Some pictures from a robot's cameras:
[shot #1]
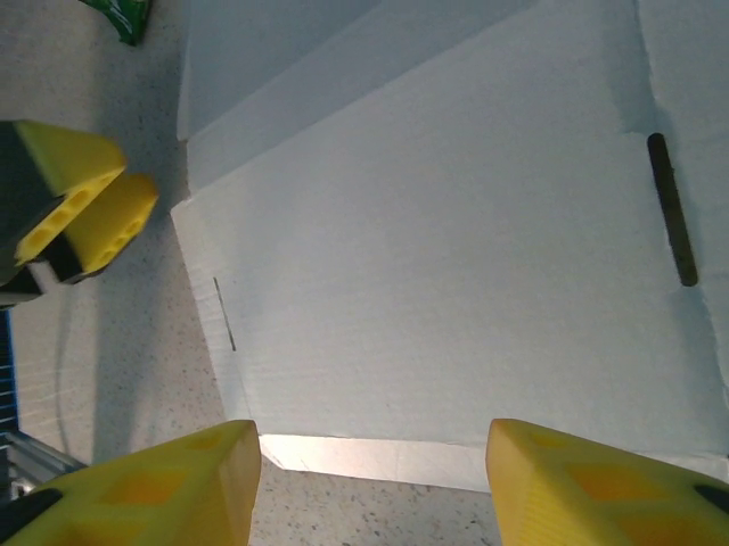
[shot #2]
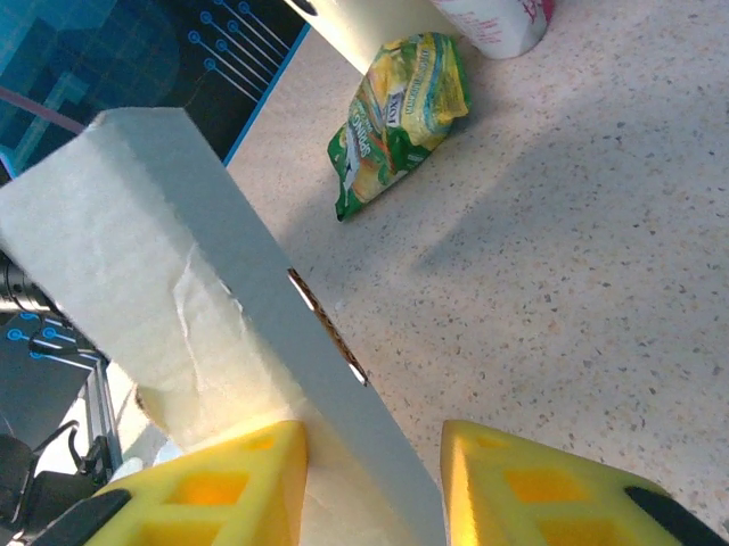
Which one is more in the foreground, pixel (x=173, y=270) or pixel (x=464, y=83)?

Pixel (x=173, y=270)

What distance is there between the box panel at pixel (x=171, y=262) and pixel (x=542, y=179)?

23.5 cm

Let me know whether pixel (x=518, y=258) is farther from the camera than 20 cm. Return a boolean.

True

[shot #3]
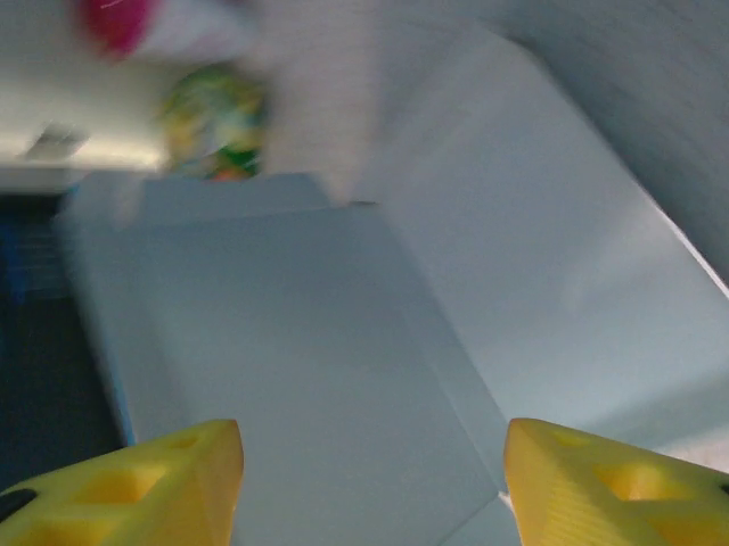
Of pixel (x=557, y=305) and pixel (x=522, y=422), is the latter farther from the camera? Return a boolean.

False

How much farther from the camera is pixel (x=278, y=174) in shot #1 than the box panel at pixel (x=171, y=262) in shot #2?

15.8 cm

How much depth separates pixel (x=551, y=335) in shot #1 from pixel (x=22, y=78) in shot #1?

33.4 cm

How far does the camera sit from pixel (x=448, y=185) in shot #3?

26.8 cm

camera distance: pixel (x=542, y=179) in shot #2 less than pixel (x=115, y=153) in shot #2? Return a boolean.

False

